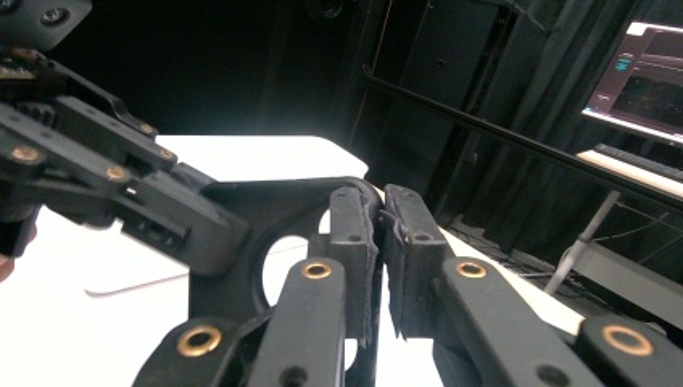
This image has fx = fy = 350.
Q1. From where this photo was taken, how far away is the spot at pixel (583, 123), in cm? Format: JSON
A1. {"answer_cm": 171.4}

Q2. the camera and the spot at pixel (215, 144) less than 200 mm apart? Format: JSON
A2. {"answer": false}

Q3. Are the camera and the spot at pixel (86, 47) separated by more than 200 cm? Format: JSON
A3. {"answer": false}

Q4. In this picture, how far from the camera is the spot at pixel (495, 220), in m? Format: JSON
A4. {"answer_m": 2.047}

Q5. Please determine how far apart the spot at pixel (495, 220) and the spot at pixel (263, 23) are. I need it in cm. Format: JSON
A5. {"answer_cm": 163.9}

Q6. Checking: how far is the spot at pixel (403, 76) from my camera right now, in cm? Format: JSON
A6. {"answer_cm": 155.4}

